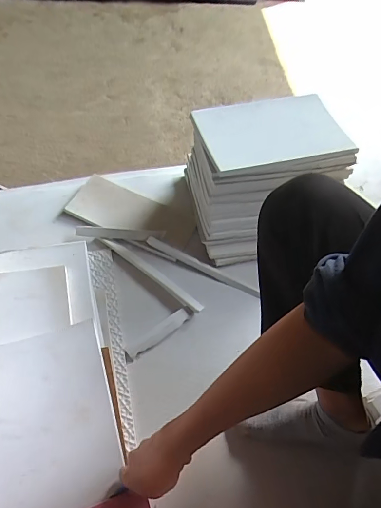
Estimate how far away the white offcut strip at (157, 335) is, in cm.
65.4
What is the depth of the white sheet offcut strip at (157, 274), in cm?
71.3
